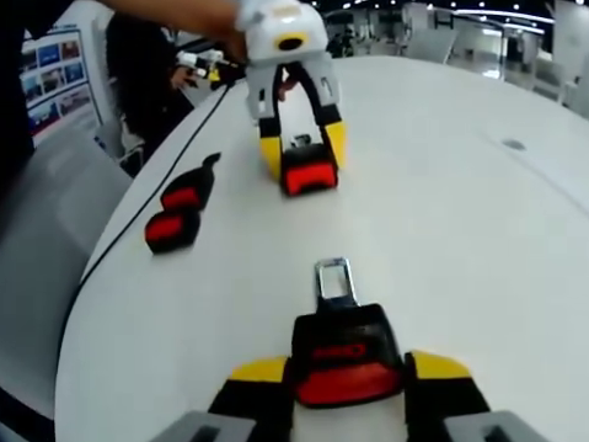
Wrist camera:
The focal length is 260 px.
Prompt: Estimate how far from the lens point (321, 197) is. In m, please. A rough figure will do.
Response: Looks like 0.24 meters.

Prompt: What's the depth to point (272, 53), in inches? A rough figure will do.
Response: Around 8 inches.

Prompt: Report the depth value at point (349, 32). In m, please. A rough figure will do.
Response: Looks like 4.75 meters.

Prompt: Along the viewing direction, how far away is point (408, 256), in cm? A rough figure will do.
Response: Approximately 16 centimeters.

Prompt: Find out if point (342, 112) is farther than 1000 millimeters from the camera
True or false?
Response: False.

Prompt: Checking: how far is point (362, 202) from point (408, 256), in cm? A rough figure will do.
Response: I get 7 centimeters.

